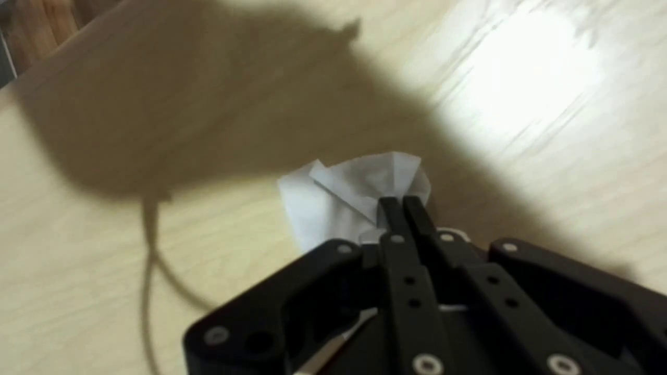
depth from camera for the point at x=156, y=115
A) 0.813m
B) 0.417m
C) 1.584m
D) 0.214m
D
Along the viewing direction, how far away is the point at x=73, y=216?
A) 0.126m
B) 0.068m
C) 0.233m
C
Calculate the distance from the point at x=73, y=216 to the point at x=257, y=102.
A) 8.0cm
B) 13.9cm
B
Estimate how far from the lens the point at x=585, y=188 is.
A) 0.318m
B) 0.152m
B
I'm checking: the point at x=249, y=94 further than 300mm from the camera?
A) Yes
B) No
B
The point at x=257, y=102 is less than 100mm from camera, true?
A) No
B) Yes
A
